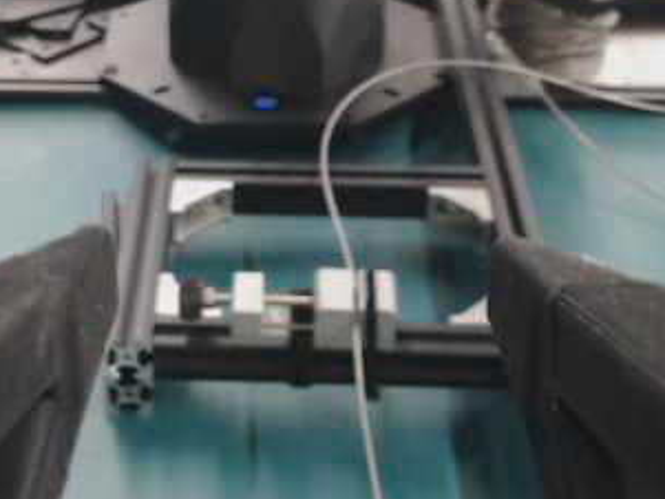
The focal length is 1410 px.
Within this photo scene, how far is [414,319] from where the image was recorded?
2.101ft

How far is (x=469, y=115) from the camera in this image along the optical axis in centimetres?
75.9

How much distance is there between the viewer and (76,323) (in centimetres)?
15.3

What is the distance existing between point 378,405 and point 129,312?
0.364 feet

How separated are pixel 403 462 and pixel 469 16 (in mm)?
397

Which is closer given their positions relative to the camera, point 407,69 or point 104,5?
point 407,69

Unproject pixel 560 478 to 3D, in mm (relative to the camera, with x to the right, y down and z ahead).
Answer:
(23, 23, 143)

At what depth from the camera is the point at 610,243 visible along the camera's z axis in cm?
70.2

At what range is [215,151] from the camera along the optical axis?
76.9 centimetres

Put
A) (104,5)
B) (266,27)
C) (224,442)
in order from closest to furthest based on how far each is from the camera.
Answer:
(224,442)
(266,27)
(104,5)

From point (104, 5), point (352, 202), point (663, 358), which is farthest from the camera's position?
point (104, 5)

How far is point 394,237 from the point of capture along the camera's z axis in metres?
0.697

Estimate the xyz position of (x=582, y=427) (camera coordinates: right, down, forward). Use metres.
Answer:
(0.024, 0.017, 0.137)

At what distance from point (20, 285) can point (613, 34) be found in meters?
0.822

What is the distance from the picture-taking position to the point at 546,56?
0.862 meters

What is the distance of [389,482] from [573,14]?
0.397 metres

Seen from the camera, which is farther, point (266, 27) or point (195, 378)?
point (266, 27)

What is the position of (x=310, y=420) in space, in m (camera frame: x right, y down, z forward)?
(-0.009, 0.070, 0.578)

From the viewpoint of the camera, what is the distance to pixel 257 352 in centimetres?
57.5

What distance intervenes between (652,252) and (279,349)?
0.718 ft

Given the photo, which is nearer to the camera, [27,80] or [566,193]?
[566,193]

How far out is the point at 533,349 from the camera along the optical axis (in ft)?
0.485
